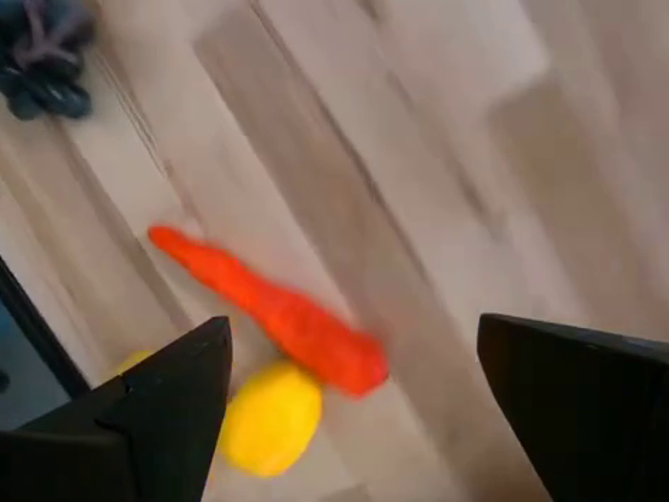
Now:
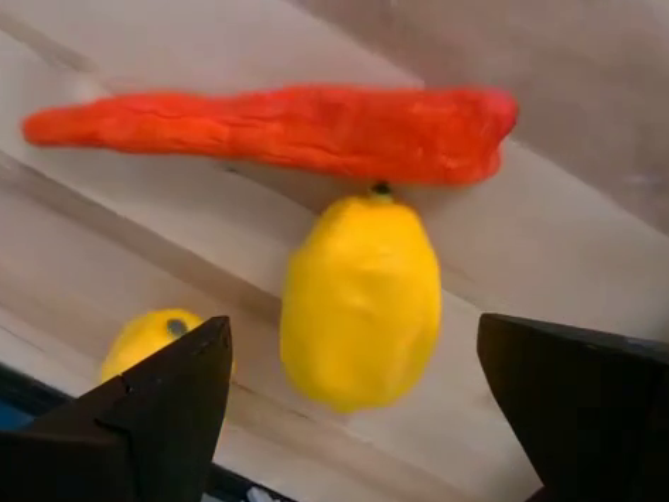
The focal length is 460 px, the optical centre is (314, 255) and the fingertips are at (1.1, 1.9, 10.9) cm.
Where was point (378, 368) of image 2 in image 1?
[262, 459]
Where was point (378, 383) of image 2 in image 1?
[256, 465]
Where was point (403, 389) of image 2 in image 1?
[269, 475]
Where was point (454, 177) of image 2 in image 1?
[346, 392]
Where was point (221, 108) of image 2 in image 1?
[256, 288]
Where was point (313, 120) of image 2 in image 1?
[294, 323]
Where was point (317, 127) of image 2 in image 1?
[295, 328]
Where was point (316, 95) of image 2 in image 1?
[303, 311]
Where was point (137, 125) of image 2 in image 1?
[211, 271]
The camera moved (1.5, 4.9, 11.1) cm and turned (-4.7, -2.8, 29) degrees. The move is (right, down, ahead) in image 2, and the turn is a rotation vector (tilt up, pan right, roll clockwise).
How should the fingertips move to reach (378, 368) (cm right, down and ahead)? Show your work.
Same point in image 1: (262, 459)
Lens distortion: small
Corrected for the turn = (262, 459) rotated by (4.7, 2.8, -29) degrees = (378, 411)
Shift in y = 411 - 368 = 43 px
Pixels from centre = 411 - 255 = 156 px
Depth = (focal length * move down - pixels from centre * move ahead) / shift = (460 * 4.9 - 156 * 11.1) / 43 = (2254 - 1731.6) / 43 = 522.4 / 43 = 12.1 cm
Right of the camera = (x - centre x) * depth / focal length = (378 - 314) * 12.1 / 460 = 1.7 cm
Down from the camera = (y - centre y) * depth / focal length = (368 - 255) * 12.1 / 460 = 3.0 cm
Offset = (right, down, depth) - fingertips = (1.7, 3.0, 12.1) - (1.1, 1.9, 10.9) = (0.6, 1.1, 1.2) cm
Between the fingers? maybe
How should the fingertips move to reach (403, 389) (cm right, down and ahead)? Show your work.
Same point in image 1: (269, 475)
Lens distortion: small
Corrected for the turn = (269, 475) rotated by (4.7, 2.8, -29) degrees = (391, 421)
Shift in y = 421 - 389 = 32 px
Pixels from centre = 421 - 255 = 166 px
Depth = (focal length * move down - pixels from centre * move ahead) / shift = (460 * 4.9 - 166 * 11.1) / 32 = (2254 - 1842.6) / 32 = 411.4 / 32 = 12.9 cm
Right of the camera = (x - centre x) * depth / focal length = (403 - 314) * 12.9 / 460 = 2.5 cm
Down from the camera = (y - centre y) * depth / focal length = (389 - 255) * 12.9 / 460 = 3.8 cm
Offset = (right, down, depth) - fingertips = (2.5, 3.8, 12.9) - (1.1, 1.9, 10.9) = (1.4, 1.9, 2.0) cm
Between the fingers? no
